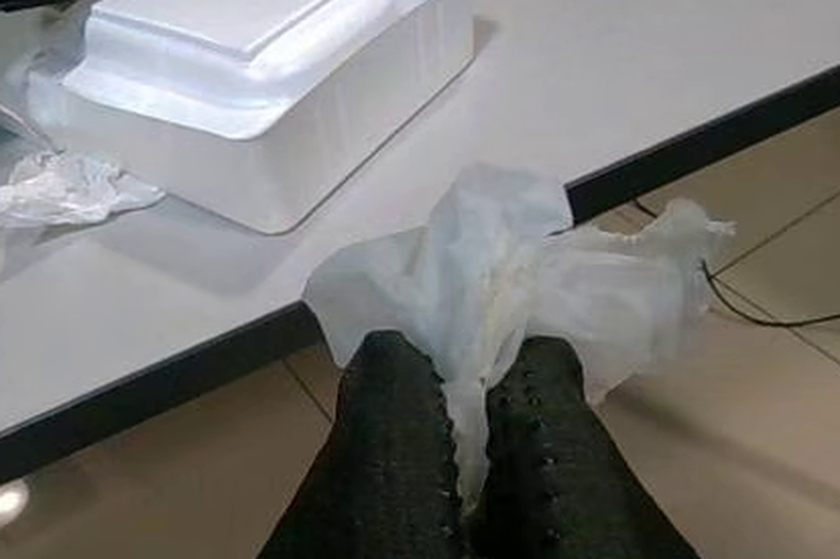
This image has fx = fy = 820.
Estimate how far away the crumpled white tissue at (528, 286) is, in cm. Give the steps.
Physical size: about 2.9 cm
Edges: (451, 187), (608, 390)
Apparent size = sqrt((608 - 451)^2 + (390 - 187)^2) = 257 px
Depth = focal length * physical size / apparent size = 820 * 2.9 / 257 = 9.3 cm
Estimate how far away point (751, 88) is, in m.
0.236
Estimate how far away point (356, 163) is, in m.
0.235
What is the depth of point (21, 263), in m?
0.227
